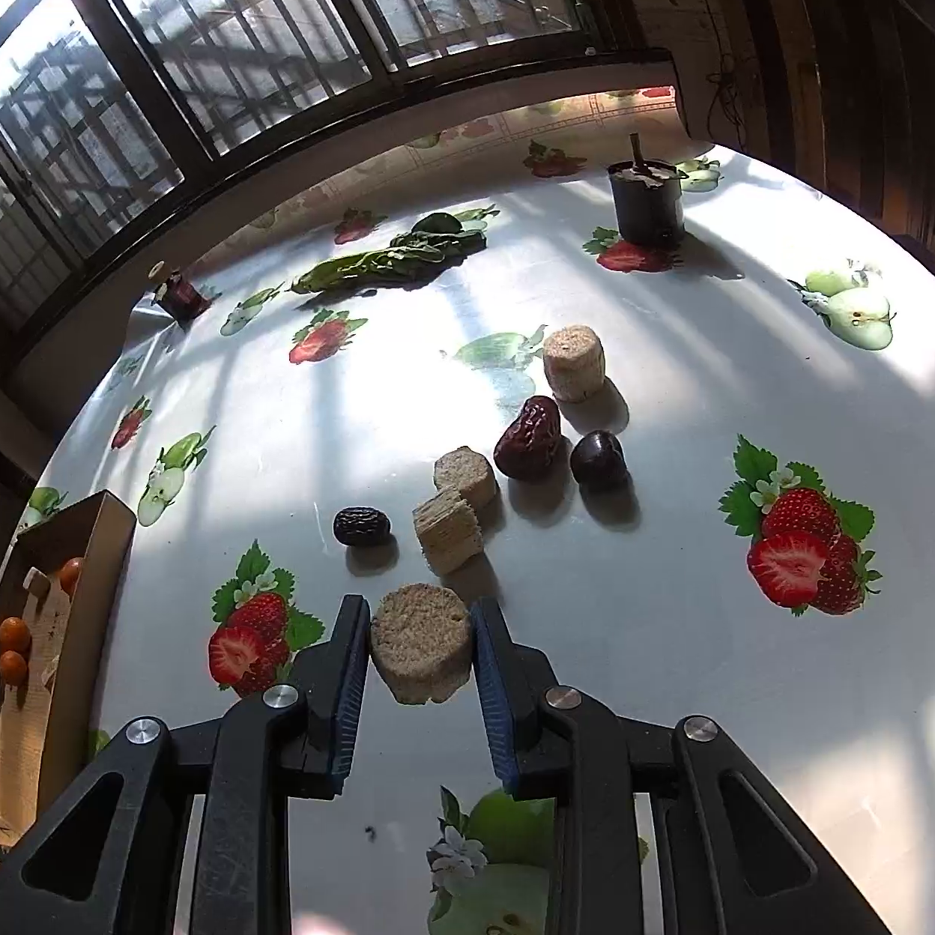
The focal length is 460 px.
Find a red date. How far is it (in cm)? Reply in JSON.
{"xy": [529, 437], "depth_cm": 19.9}
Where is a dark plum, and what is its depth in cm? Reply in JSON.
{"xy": [598, 459], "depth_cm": 18.4}
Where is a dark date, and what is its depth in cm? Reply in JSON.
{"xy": [360, 527], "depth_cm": 21.7}
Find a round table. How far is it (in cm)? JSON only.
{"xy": [685, 362], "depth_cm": 21.7}
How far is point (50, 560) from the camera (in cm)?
35.9
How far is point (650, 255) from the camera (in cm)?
28.5
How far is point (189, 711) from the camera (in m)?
0.21
